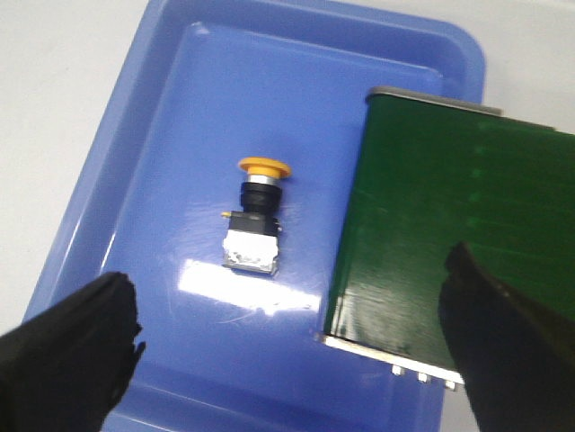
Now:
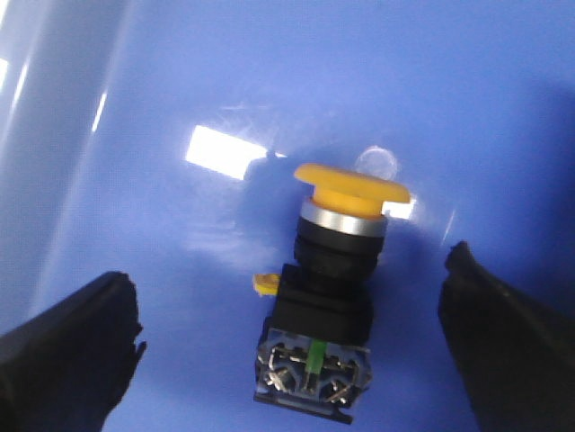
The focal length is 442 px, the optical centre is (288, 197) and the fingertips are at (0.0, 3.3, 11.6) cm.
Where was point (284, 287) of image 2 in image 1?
[234, 213]
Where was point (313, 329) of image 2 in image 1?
[248, 228]
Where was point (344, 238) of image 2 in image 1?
[261, 186]
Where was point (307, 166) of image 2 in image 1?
[245, 158]
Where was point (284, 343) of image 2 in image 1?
[234, 237]
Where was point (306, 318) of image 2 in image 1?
[245, 223]
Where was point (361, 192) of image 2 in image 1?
[268, 163]
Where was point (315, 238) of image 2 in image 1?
[248, 188]
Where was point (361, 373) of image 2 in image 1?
[273, 249]
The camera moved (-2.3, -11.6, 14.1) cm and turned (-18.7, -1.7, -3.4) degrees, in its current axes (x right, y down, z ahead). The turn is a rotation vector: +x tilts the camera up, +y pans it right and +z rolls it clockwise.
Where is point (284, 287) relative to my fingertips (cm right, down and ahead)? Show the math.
Match in image 1: (234, 213)
Lens distortion: small
With the camera's turn undone = (234, 213) rotated by (18.7, 1.7, 3.4) degrees = (249, 62)
Parallax in y = 62 - 287 = -225 px
Pixels from centre = 62 - 197 = -135 px
Depth = (focal length × move down - pixels from centre × move ahead) / parallax = (442 × (-11.6) - (-135) × 14.1) / (-225) = (-5127.2 - (-1903.5)) / (-225) = -3223.7 / (-225) = 14.3 cm
Right of the camera = (x - centre x) × depth / focal length = (284 - 288) × 14.3 / 442 = -0.1 cm
Down from the camera = (y - centre y) × depth / focal length = (287 - 197) × 14.3 / 442 = 2.9 cm
Offset = (right, down, depth) - fingertips = (-0.1, 2.9, 14.3) - (0.0, 3.3, 11.6) = (-0.1, -0.4, 2.7) cm
Between the fingers? no
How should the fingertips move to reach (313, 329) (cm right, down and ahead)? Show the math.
Match in image 1: (248, 228)
Lens distortion: small
With the camera's turn undone = (248, 228) rotated by (18.7, 1.7, 3.4) degrees = (263, 79)
Parallax in y = 79 - 329 = -250 px
Pixels from centre = 79 - 197 = -118 px
Depth = (focal length × move down - pixels from centre × move ahead) / parallax = (442 × (-11.6) - (-118) × 14.1) / (-250) = (-5127.2 - (-1663.8)) / (-250) = -3463.4 / (-250) = 13.9 cm
Right of the camera = (x - centre x) × depth / focal length = (313 - 288) × 13.9 / 442 = 0.8 cm
Down from the camera = (y - centre y) × depth / focal length = (329 - 197) × 13.9 / 442 = 4.2 cm
Offset = (right, down, depth) - fingertips = (0.8, 4.2, 13.9) - (0.0, 3.3, 11.6) = (0.8, 0.9, 2.3) cm
Between the fingers? no
